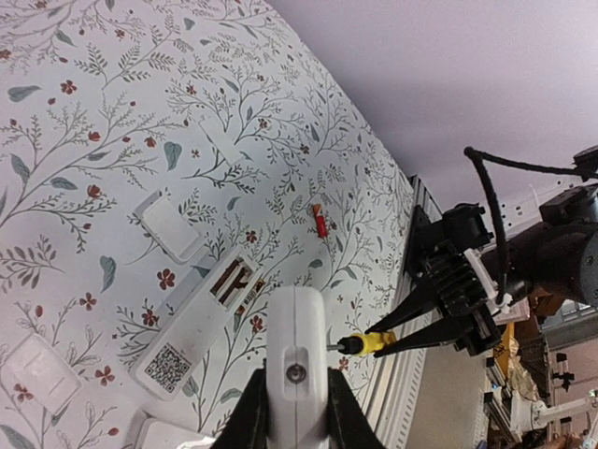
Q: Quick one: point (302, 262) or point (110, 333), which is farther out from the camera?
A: point (302, 262)
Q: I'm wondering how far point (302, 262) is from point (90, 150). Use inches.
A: 9.8
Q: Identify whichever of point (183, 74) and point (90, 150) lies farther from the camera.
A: point (183, 74)
